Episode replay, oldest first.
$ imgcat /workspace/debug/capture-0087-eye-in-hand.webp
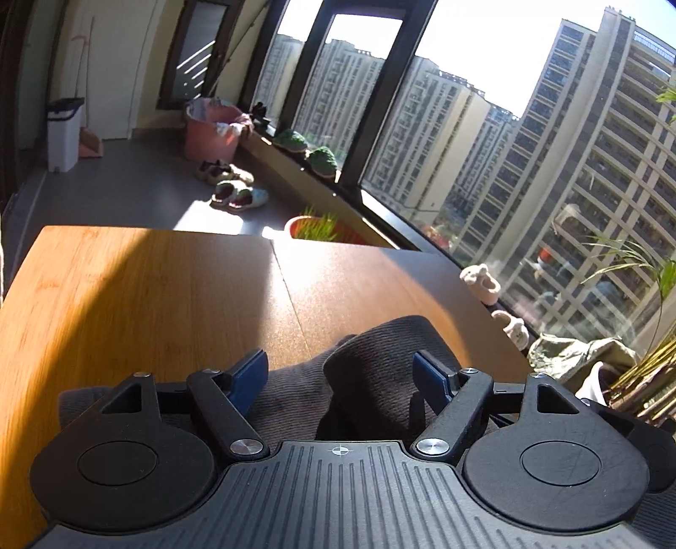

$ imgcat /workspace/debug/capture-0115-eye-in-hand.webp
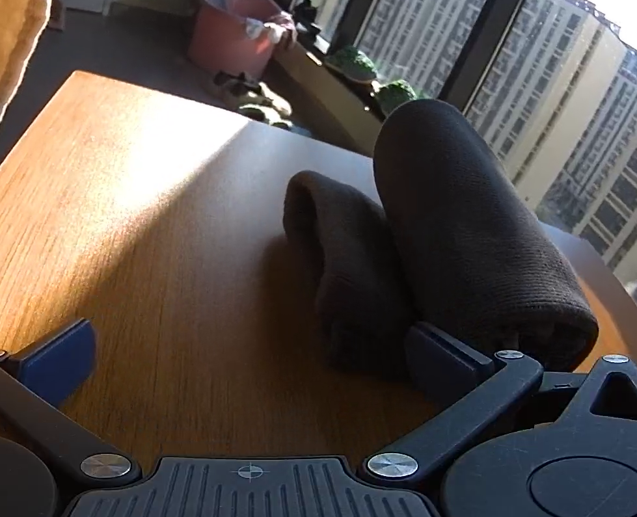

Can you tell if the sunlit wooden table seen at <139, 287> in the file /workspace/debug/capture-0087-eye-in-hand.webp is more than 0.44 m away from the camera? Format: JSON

{"answer": false}

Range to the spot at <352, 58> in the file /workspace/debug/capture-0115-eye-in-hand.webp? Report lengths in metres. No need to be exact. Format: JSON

{"answer_m": 1.70}

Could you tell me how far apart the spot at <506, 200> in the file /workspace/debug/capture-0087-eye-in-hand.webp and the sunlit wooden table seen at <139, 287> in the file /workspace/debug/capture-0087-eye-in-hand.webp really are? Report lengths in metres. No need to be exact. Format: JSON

{"answer_m": 1.13}

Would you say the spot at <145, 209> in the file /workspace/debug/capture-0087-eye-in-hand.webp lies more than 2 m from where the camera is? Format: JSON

{"answer": false}

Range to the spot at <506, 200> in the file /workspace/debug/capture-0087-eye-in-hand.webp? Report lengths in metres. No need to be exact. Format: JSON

{"answer_m": 1.00}

